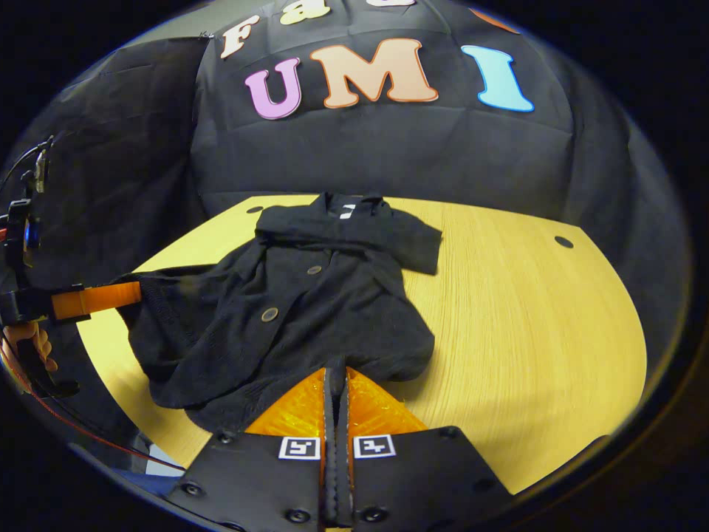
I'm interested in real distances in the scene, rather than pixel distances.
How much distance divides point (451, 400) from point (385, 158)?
0.654 m

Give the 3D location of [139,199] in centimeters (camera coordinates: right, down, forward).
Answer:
(-89.9, -36.7, 69.8)

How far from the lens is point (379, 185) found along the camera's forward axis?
674 millimetres

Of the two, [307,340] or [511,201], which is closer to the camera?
[307,340]

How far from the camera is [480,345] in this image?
0.225 meters

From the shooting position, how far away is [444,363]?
21.2 cm

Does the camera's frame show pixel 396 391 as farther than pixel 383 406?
Yes

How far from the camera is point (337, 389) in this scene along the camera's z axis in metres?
0.113

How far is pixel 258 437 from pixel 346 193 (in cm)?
73.8

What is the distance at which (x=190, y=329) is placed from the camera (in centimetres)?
22.4

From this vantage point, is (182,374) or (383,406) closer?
(383,406)

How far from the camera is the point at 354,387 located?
0.115 meters

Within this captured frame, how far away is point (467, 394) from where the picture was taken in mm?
177

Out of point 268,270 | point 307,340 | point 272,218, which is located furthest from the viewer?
point 272,218

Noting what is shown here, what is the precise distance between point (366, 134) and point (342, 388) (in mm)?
695

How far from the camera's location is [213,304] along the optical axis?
0.896 feet

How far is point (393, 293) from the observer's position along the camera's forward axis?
0.293 m

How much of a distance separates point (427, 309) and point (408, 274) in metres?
0.077

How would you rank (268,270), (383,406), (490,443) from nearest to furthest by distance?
(383,406)
(490,443)
(268,270)

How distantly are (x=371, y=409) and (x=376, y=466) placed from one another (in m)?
0.045

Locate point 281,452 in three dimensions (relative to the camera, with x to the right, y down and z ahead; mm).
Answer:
(-22, 68, 53)

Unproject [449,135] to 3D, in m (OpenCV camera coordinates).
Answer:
(0.256, -0.392, 0.519)

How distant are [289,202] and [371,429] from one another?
0.686 meters
